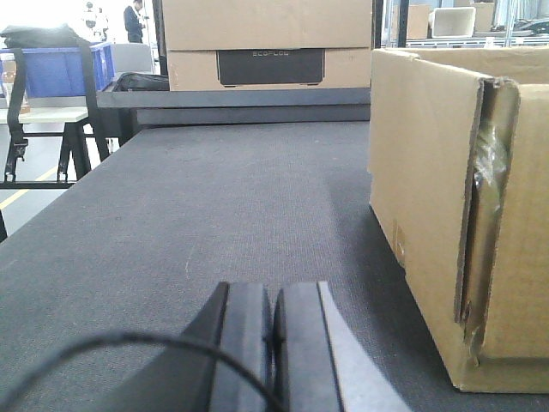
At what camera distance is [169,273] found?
425mm

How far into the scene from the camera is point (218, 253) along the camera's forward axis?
1.506 ft

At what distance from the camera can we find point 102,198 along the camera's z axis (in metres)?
0.626

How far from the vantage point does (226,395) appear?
0.215 feet

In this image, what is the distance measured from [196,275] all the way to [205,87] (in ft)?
2.313

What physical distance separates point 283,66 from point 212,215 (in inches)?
23.53

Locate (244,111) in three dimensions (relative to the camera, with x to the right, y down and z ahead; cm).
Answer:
(-5.3, -18.7, 105.0)

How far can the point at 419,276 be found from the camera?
34.9 cm

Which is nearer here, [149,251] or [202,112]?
[149,251]

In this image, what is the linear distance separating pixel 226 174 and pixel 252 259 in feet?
0.919

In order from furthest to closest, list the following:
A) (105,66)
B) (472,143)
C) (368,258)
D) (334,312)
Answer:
(105,66) > (368,258) > (472,143) > (334,312)

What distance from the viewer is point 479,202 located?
0.745 ft

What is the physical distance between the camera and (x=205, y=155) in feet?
2.661

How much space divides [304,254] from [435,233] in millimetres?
181

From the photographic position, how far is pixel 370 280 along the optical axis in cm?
40.5

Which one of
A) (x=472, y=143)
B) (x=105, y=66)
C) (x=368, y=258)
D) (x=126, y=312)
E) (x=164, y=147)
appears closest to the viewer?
(x=472, y=143)

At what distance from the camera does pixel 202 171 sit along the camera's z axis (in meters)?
0.727

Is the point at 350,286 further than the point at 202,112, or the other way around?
the point at 202,112

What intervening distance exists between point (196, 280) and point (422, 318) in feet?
0.677

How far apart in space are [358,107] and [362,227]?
60.7 centimetres

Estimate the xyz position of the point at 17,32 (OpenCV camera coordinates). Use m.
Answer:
(-0.871, -0.543, 1.499)

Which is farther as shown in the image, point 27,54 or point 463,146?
point 27,54

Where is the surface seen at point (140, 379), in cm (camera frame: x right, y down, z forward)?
(-2.0, 3.2, 7.0)
